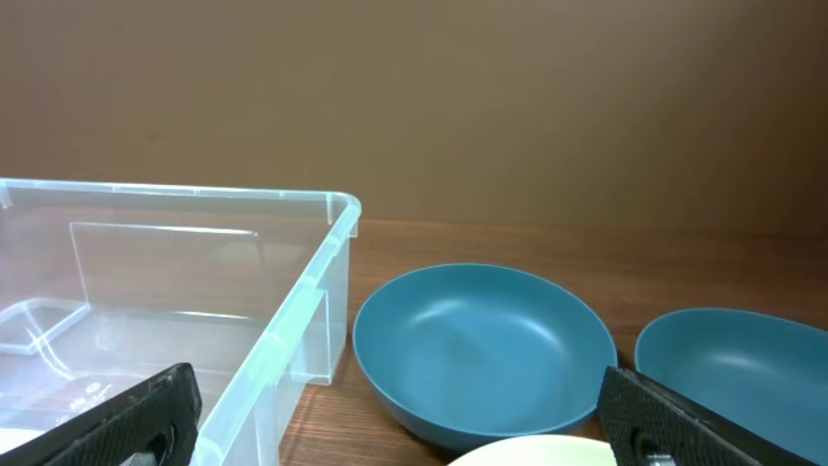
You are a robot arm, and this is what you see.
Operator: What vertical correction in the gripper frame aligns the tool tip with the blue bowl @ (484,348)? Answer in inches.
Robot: Go 7.2in down.
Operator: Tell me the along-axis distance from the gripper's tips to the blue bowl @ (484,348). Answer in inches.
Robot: It's 9.0in.
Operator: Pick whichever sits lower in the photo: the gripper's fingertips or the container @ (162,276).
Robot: In the photo, the gripper's fingertips appear lower than the container @ (162,276).
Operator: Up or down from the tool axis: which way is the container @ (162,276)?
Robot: The gripper should go down.
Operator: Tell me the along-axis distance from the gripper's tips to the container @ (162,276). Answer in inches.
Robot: It's 10.9in.
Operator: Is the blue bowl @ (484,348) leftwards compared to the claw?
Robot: no
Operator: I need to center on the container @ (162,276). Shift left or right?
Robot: Left.
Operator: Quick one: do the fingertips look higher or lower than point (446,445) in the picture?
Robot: In the picture, the fingertips appear higher than point (446,445).
